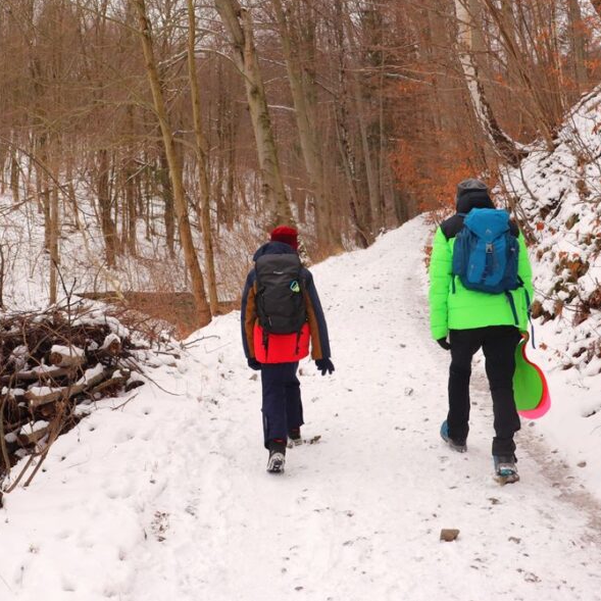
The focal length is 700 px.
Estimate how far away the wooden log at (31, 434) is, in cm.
545.3
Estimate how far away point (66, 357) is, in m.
6.00
